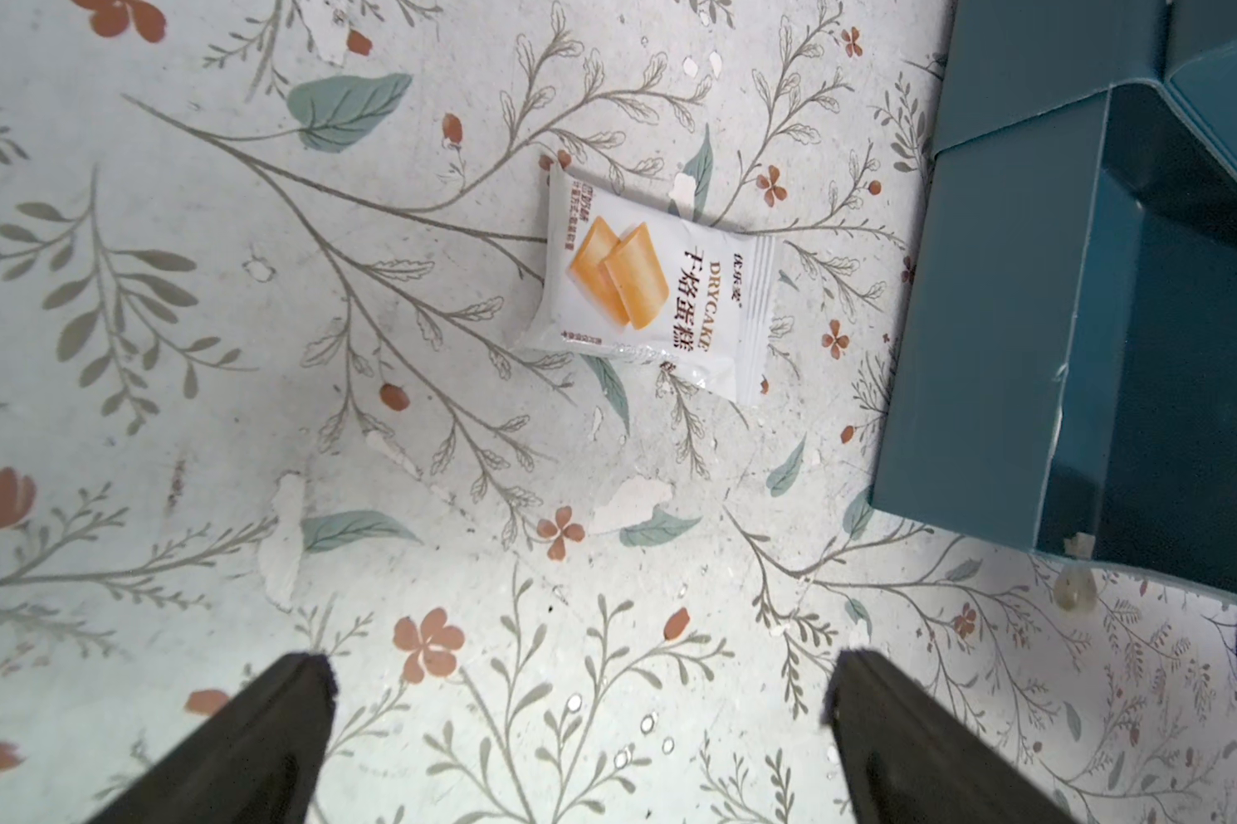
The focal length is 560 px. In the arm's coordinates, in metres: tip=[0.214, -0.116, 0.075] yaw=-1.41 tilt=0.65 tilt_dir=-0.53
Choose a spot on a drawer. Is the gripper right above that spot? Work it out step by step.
Drawer: at (984, 322)
Where the gripper would land: (489, 563)
Error right in the picture: about 0.174 m
Error up in the picture: about 0.068 m
Picture right, in the arm's axes = (cos(yaw), sin(yaw)) = (cos(-1.41), sin(-1.41)) = (0.160, -0.987)
Picture up, in the arm's axes = (-sin(yaw), cos(yaw)) = (0.987, 0.160)
Move = error right * picture right + error up * picture up = 0.174 * (0.160, -0.987) + 0.068 * (0.987, 0.160) = (0.095, -0.161) m
New position = tip + move = (0.214, -0.116) + (0.095, -0.161) = (0.309, -0.277) m
Length of the move = sqrt(0.095^2 + (-0.161)^2) = 0.187 m
Lined up (within 0.02 m)? 0.187 >= 0.02, so no
